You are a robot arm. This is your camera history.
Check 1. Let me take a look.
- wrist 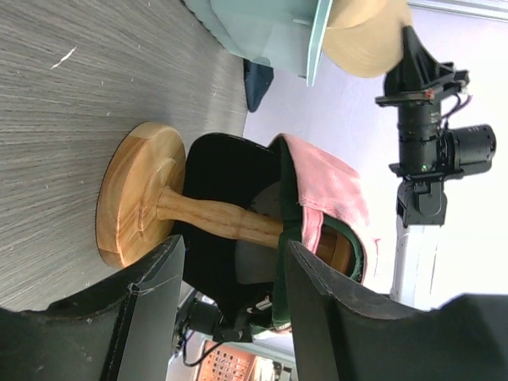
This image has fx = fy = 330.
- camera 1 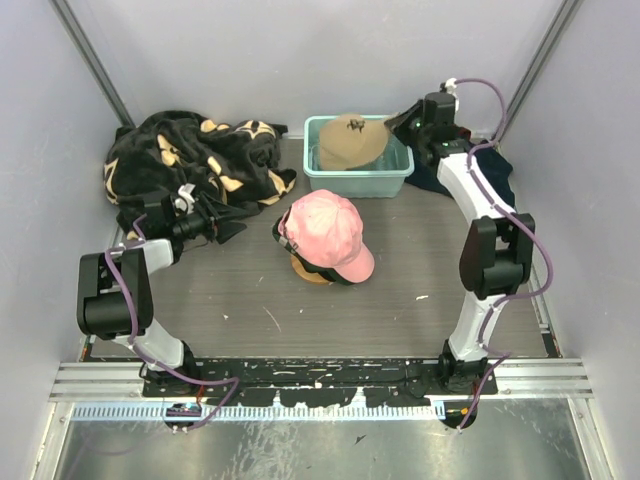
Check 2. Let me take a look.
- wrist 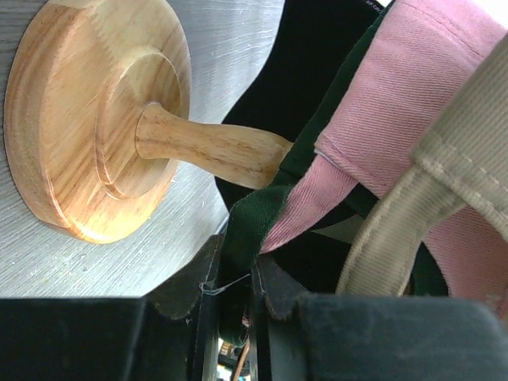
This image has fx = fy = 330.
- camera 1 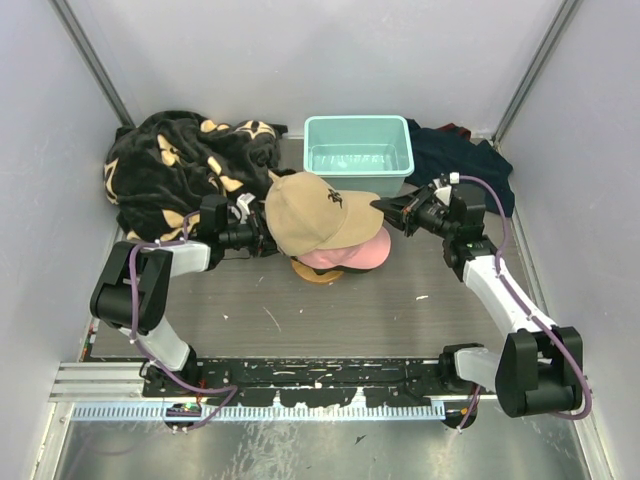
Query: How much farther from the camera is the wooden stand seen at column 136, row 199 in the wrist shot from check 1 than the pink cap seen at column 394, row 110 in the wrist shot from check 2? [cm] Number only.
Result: 17.2
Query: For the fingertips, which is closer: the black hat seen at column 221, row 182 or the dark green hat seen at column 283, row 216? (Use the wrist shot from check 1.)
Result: dark green hat
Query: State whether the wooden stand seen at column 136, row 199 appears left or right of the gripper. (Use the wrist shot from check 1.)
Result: left
